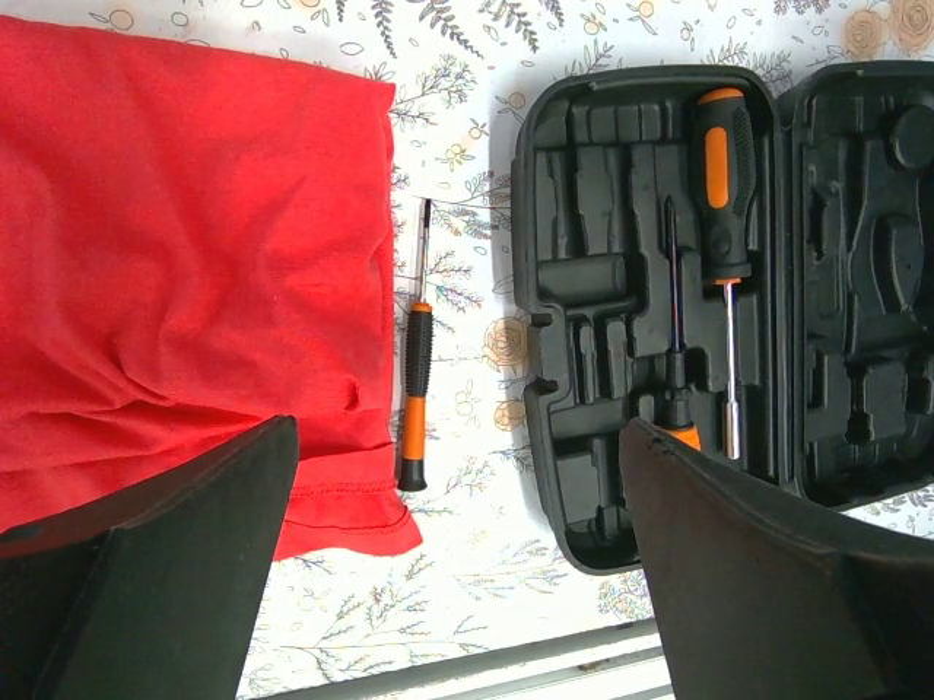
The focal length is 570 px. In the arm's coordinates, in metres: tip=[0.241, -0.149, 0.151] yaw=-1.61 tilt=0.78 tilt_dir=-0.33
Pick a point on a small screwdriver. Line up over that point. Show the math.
Small screwdriver: pixel (419, 328)
Spot straight below the gripper: (390, 365)
Gap right in the image ≈ 0.016 m
Gap up in the image ≈ 0.015 m
Image right, in the arm's axes = (cos(yaw), sin(yaw)) = (cos(-1.61), sin(-1.61)) = (-0.039, -0.999)
Image up, in the arm's axes = (-sin(yaw), cos(yaw)) = (0.999, -0.039)
Move = gap right · image right + gap up · image up = 0.016 · (-0.039, -0.999) + 0.015 · (0.999, -0.039) = (0.014, -0.017) m
New position = tip + move = (0.241, -0.149) + (0.014, -0.017) = (0.255, -0.166) m
Length of the move = √(0.014² + (-0.017)²) = 0.022 m
Lined up before moving (within 0.02 m)? 0.022 ≥ 0.02, so no
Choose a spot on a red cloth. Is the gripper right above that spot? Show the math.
Red cloth: pixel (196, 226)
Spot straight below the gripper: (390, 365)
Gap right in the image ≈ -0.078 m
Gap up in the image ≈ 0.059 m
Image right, in the arm's axes = (cos(yaw), sin(yaw)) = (cos(-1.61), sin(-1.61)) = (-0.039, -0.999)
Image up, in the arm's axes = (-sin(yaw), cos(yaw)) = (0.999, -0.039)
Move = gap right · image right + gap up · image up = -0.078 · (-0.039, -0.999) + 0.059 · (0.999, -0.039) = (0.062, 0.076) m
New position = tip + move = (0.241, -0.149) + (0.062, 0.076) = (0.303, -0.073) m
Length of the move = √(0.062² + 0.076²) = 0.098 m
Lined up (within 0.02 m)? 0.098 ≥ 0.02, so no
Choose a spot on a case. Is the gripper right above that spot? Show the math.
Case: pixel (835, 302)
Spot straight below the gripper: (390, 365)
Gap right in the image ≈ 0.276 m
Gap up in the image ≈ 0.027 m
Image right, in the arm's axes = (cos(yaw), sin(yaw)) = (cos(-1.61), sin(-1.61)) = (-0.039, -0.999)
Image up, in the arm's axes = (-sin(yaw), cos(yaw)) = (0.999, -0.039)
Move = gap right · image right + gap up · image up = 0.276 · (-0.039, -0.999) + 0.027 · (0.999, -0.039) = (0.016, -0.277) m
New position = tip + move = (0.241, -0.149) + (0.016, -0.277) = (0.257, -0.426) m
Length of the move = √(0.016² + (-0.277)²) = 0.277 m
Lined up (within 0.02 m)? 0.277 ≥ 0.02, so no
